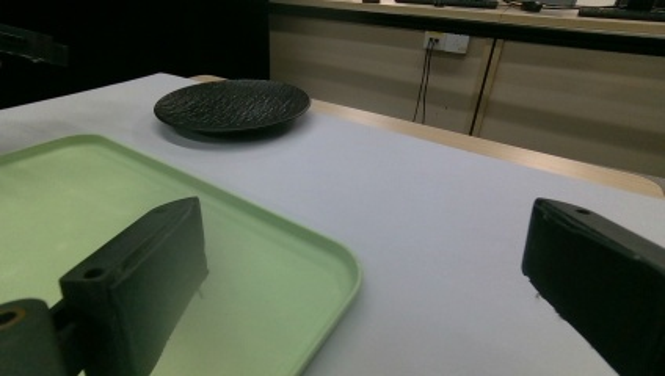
depth reading for the tray at pixel column 237, row 235: 0.263 m
the black plate at pixel column 229, row 105 depth from viewpoint: 0.495 m
the black plate at pixel column 229, row 105 / the tray at pixel column 237, row 235 distance: 0.291 m
depth to point column 295, row 314: 0.207 m
farther from camera (point column 643, row 112 vs point column 499, row 135): Point column 499, row 135
more distant of point column 74, row 141 / point column 469, row 28: Point column 469, row 28
viewer distance to point column 87, row 71: 0.781 m
camera range to point column 237, row 212: 0.287 m
